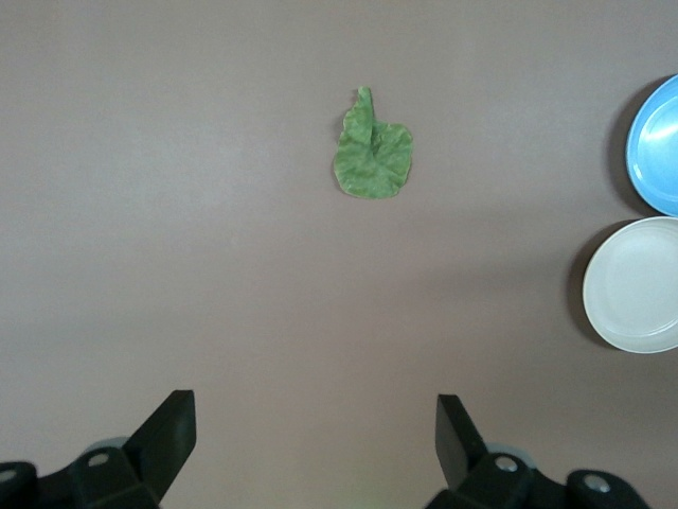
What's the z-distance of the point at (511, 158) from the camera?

569 mm.

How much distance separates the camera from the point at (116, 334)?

620 mm.

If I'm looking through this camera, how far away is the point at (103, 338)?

622 mm.

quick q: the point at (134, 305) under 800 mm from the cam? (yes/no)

Yes.

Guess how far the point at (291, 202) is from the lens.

583 mm.

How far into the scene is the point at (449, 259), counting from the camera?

594 mm.

